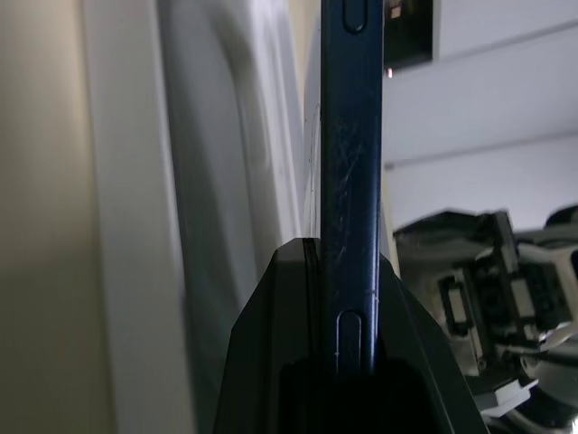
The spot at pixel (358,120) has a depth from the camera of 6.0 cm.
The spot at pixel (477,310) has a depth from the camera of 20.3 cm.
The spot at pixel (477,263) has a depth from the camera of 20.7 cm.
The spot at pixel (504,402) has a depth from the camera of 16.5 cm.
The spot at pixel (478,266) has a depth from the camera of 20.6 cm.
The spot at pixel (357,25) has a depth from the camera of 6.1 cm.
